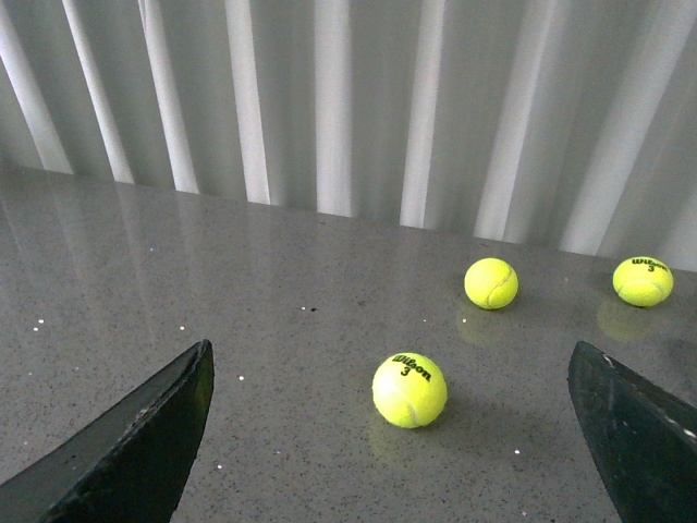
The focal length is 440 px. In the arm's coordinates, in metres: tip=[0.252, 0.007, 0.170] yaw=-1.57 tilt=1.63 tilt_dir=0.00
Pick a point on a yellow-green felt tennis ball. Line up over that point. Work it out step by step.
Yellow-green felt tennis ball: pixel (408, 389)
Going straight down, the gripper lands: below the picture
Error right in the picture ≈ 0.050 m
Error up in the picture ≈ 0.208 m
Picture right, in the arm's axes = (cos(yaw), sin(yaw)) = (cos(-1.57), sin(-1.57)) = (0.001, -1.000)
Picture up, in the arm's axes = (-sin(yaw), cos(yaw)) = (1.000, 0.001)
Move = error right × picture right + error up × picture up = 0.050 × (0.001, -1.000) + 0.208 × (1.000, 0.001) = (0.208, -0.050) m
Target = tip + move = (0.252, 0.007) + (0.208, -0.050) = (0.460, -0.043) m
Length of the move = √(0.208² + (-0.050)²) = 0.214 m
Lined up before the move (within 0.02 m)? 0.214 ≥ 0.02, so no
